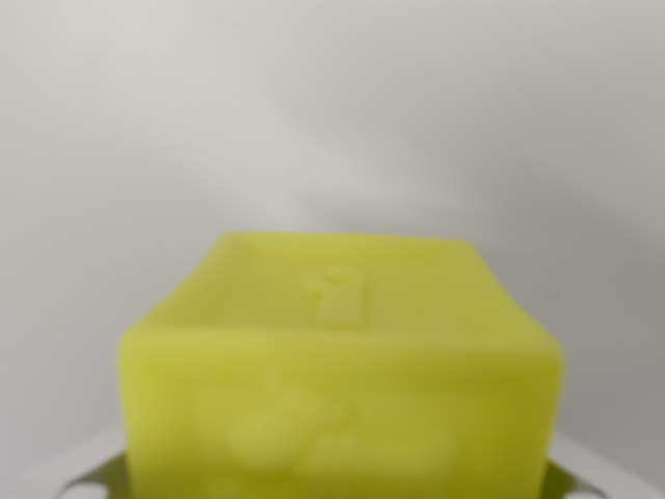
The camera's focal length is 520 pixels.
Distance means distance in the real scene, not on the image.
Input: I'm wondering how far the spot at 584,445 is from the spot at 608,443.
Output: 0.8 cm.
Input: Could you check which is nearer to the camera, the spot at 584,445 or the spot at 579,177?
Output: The spot at 579,177.
Input: From this vantage point, how far off is the spot at 553,312?
Output: 17.2 cm.
Input: i need the depth for the spot at 608,443
Output: 18.5 cm.
Input: How far away from the viewer does the spot at 603,336 sit?
Output: 17.4 cm.
Input: Is the spot at 572,180 less than 10 cm away from where the picture was taken? Write 1 for yes and 0 for no.
Output: 0
Input: Along the viewing direction, how far away is the spot at 372,28?
Output: 15.0 cm.
Input: Find the distance between the spot at 603,336 and the spot at 579,177.
Output: 5.4 cm.
